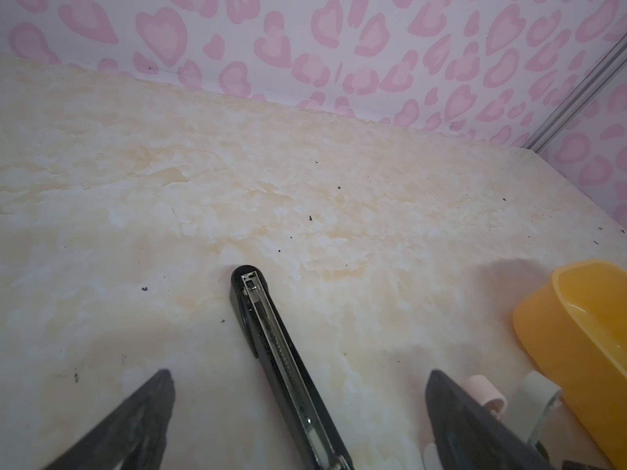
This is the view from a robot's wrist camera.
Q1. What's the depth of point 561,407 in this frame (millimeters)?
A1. Approx. 262 mm.

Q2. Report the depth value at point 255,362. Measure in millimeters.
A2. Approx. 202 mm.

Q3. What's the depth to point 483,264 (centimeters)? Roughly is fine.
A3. Approx. 36 cm.

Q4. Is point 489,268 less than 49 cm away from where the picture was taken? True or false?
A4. True.

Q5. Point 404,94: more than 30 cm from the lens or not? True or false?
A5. True.

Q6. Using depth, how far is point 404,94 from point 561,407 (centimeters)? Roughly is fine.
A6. Approx. 53 cm.

